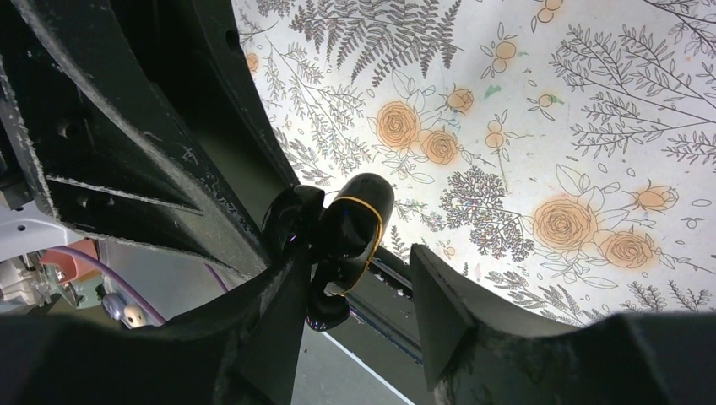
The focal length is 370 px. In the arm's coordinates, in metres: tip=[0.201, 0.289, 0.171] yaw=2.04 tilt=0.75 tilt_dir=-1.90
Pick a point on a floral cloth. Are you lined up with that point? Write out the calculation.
Floral cloth: at (525, 107)
Where the gripper would land if lowered straight down: (359, 251)
Offset right in the picture ≈ 0.027 m
Offset up in the picture ≈ 0.044 m
Picture right, in the arm's axes = (cos(yaw), sin(yaw)) = (cos(2.04), sin(2.04)) = (-0.452, 0.892)
Picture up, in the arm's axes = (-sin(yaw), cos(yaw)) = (-0.892, -0.452)
Move = offset right * picture right + offset up * picture up = 0.027 * (-0.452, 0.892) + 0.044 * (-0.892, -0.452) = (-0.051, 0.004) m
Target = tip + move = (0.201, 0.289) + (-0.051, 0.004) = (0.150, 0.293) m
Distance to move = sqrt((-0.051)^2 + 0.004^2) = 0.051 m
Lined up (within 0.02 m)? 0.051 >= 0.02, so no
